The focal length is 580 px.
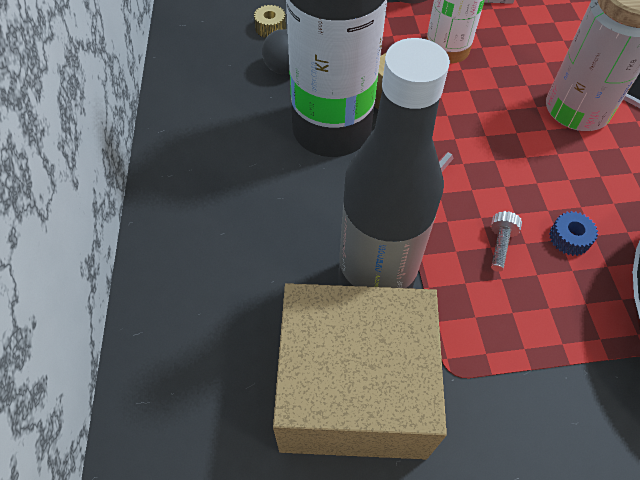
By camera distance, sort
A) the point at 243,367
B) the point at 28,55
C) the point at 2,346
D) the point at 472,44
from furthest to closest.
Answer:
1. the point at 472,44
2. the point at 243,367
3. the point at 28,55
4. the point at 2,346

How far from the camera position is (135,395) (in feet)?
1.386

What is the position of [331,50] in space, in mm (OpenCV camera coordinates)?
(9, -141, 434)

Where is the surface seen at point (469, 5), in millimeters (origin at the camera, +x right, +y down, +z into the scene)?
(140, -219, 544)

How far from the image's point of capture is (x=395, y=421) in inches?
13.50

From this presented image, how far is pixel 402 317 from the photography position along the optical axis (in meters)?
0.377

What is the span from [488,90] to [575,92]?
0.089 metres

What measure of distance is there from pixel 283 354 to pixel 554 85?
1.224ft

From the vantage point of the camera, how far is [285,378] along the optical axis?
0.356 meters

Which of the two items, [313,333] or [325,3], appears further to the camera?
[325,3]

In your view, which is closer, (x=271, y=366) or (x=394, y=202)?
(x=394, y=202)

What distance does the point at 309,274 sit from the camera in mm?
475

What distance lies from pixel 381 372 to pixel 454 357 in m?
0.101

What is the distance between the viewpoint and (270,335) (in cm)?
44.7

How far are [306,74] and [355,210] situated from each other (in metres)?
0.165

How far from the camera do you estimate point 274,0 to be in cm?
65.7

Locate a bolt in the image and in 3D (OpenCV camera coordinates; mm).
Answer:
(504, 232), at (151, -6, 476)

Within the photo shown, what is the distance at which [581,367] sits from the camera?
436mm
